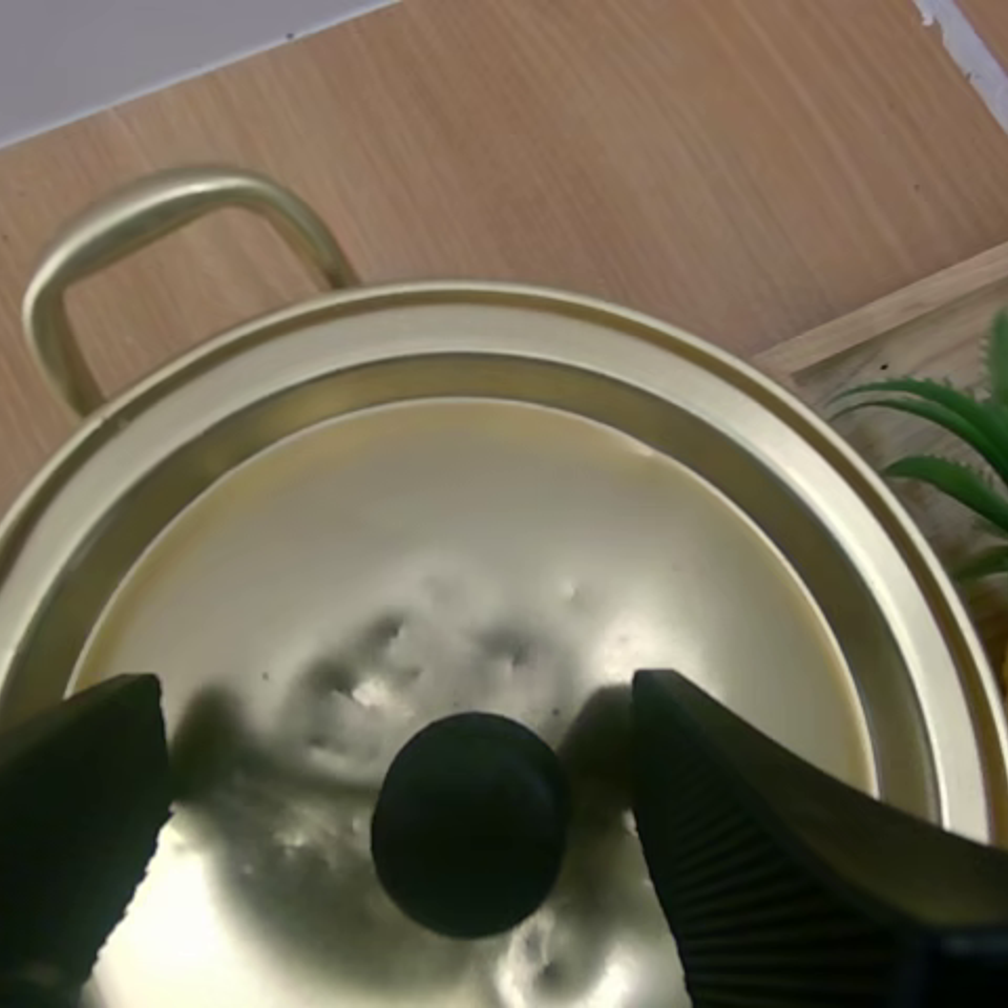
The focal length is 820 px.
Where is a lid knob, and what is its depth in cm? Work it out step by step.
Location: (473, 824)
Opposite edges: (448, 934), (492, 714)
Span in the image = sqrt((492 - 448)^2 + (934 - 714)^2) = 224 px
Physical span: about 2.9 cm
Distance = focal length * physical span / span in the image = 820 * 2.9 / 224 = 10.6 cm
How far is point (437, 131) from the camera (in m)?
0.23
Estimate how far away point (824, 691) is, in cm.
13.5
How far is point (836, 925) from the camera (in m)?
0.06
